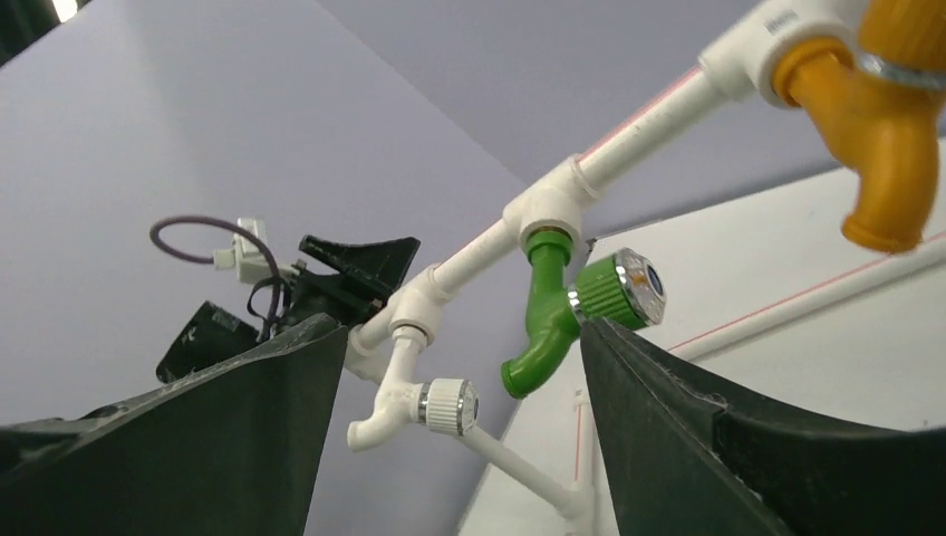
Compared with the jaws, the green faucet located at x=616, y=290 is off to the right.
Along the tool axis, the orange-yellow tap located at x=871, y=99 sits beyond the tool tip by 6.5 centimeters.
Along where the gripper points, the separation between its tips and the green faucet located at x=616, y=290 is 4.4 centimeters.
From the hand's current position, the orange-yellow tap located at x=871, y=99 is to the right.
